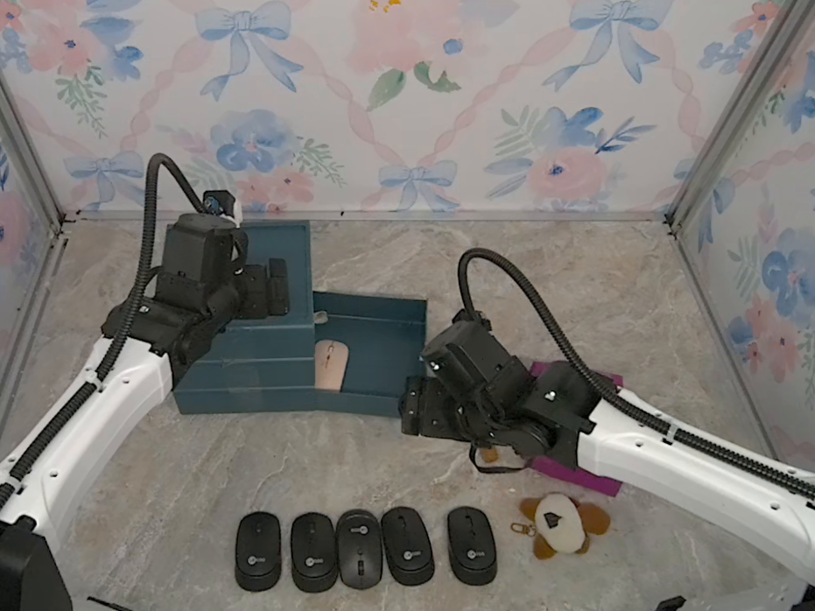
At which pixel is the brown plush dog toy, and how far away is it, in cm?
(558, 523), 84.7 cm
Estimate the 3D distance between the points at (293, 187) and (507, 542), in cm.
70.8
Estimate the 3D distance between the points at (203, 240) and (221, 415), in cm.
44.3
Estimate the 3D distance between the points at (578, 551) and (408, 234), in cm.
59.8
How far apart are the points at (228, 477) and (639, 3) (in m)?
0.907
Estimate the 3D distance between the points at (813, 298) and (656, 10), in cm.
47.2
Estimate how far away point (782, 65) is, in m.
0.990
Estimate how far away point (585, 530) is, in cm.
84.8
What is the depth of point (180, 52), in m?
1.017
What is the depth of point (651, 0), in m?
0.952
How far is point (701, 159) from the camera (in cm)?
115.7
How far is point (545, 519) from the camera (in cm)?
85.1
